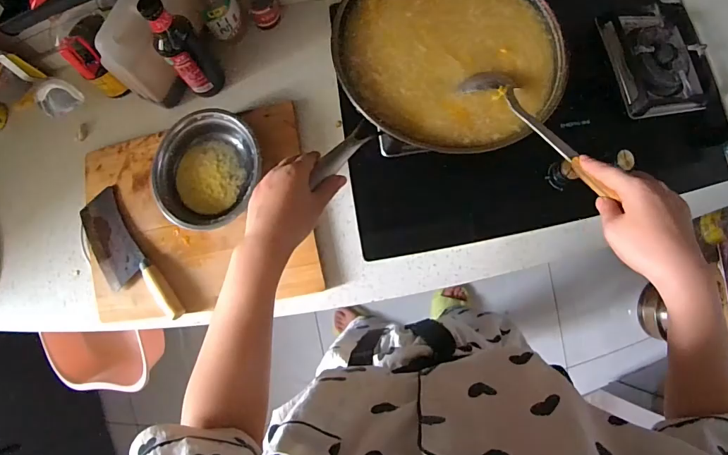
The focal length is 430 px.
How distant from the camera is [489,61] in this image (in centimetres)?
51.7

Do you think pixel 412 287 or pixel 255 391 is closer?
pixel 255 391

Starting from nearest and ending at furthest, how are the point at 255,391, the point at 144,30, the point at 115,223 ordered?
the point at 255,391
the point at 144,30
the point at 115,223

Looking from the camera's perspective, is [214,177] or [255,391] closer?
[255,391]

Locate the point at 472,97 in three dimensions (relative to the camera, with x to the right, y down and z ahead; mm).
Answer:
(133, -160, 507)

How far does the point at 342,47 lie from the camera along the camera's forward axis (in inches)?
20.54

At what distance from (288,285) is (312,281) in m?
0.036

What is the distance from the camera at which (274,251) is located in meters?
0.386

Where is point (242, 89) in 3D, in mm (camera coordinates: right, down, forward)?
(-208, -224, 679)

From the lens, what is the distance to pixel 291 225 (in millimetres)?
400

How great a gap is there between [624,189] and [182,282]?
23.61 inches

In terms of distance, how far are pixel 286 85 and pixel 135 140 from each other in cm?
28.1

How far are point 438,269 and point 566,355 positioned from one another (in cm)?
91.8

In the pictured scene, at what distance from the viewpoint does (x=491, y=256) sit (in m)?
0.631

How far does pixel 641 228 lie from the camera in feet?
0.941

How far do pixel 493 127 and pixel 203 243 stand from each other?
0.454 meters

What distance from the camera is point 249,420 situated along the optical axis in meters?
0.350

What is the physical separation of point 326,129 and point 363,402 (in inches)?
17.23

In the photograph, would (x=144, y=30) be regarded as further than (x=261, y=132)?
No

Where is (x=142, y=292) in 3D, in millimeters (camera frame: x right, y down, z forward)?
(-344, 110, 608)

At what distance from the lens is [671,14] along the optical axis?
63.4cm

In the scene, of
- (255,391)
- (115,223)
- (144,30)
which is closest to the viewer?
(255,391)

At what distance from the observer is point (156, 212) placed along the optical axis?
0.635 meters
